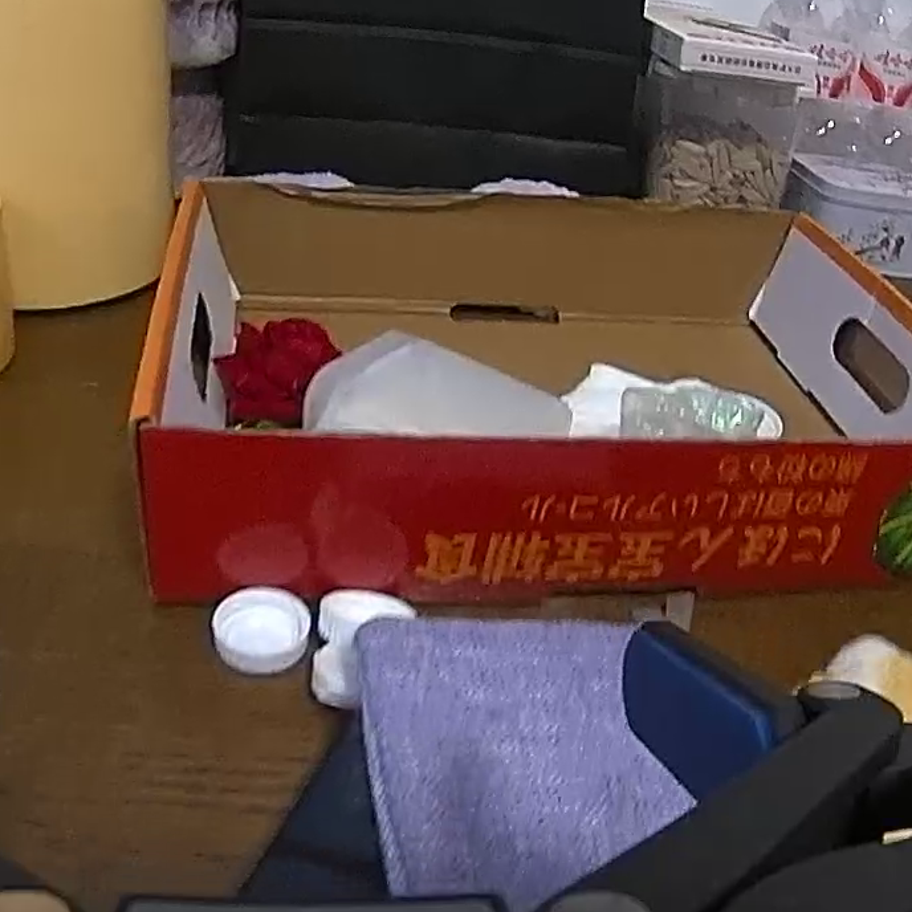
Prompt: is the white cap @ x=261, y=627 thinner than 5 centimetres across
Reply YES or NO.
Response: YES

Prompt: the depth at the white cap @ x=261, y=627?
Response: 29.7 centimetres

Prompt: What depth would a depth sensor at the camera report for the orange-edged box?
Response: 29.7 centimetres

